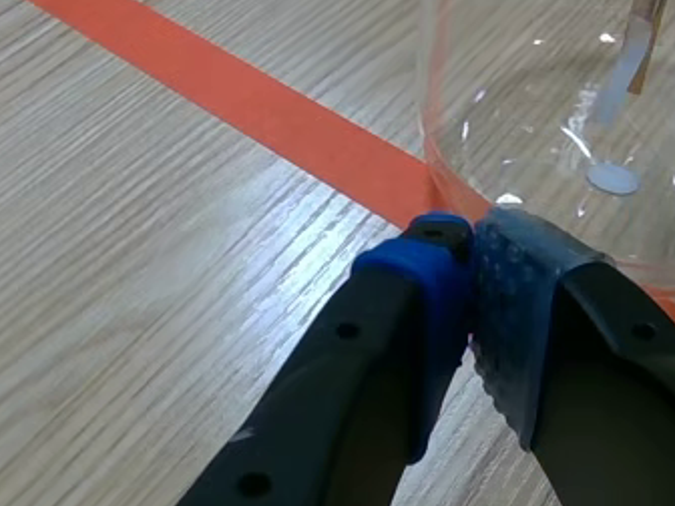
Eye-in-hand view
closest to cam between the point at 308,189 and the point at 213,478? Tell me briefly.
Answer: The point at 213,478, it seems.
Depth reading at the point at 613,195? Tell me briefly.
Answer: The camera is 0.187 metres from the point at 613,195.
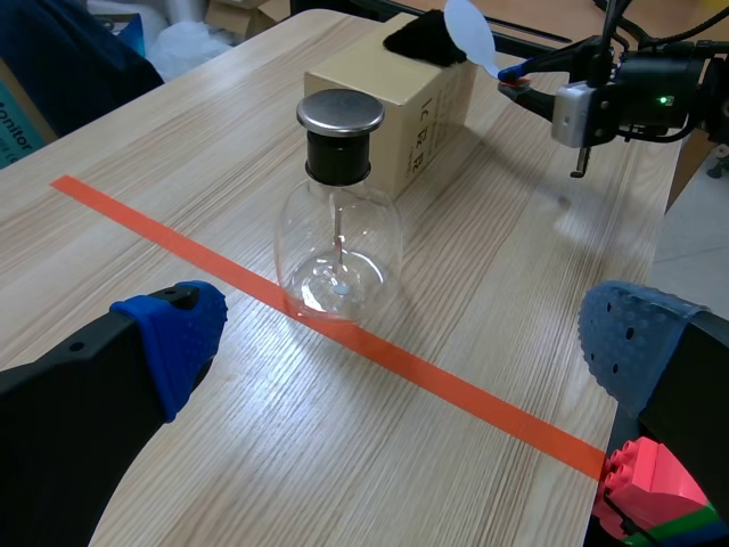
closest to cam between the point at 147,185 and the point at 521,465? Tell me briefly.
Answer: The point at 521,465, it seems.
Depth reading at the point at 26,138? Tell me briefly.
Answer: The camera is 0.513 metres from the point at 26,138.
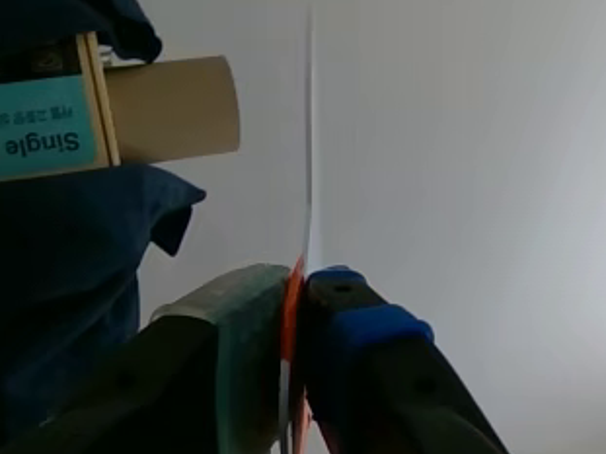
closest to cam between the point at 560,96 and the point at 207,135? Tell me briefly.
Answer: The point at 207,135, it seems.
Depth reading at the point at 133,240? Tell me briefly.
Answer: The camera is 0.602 metres from the point at 133,240.
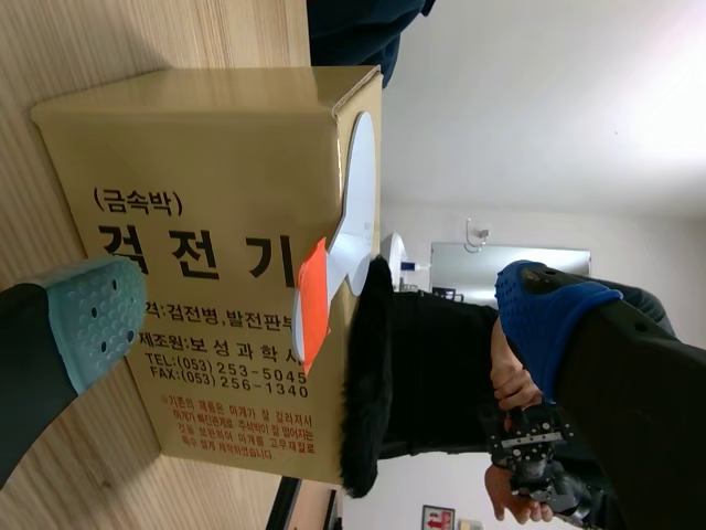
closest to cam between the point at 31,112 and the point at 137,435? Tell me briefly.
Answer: The point at 31,112, it seems.
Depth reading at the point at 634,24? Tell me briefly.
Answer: The camera is 1.135 metres from the point at 634,24.
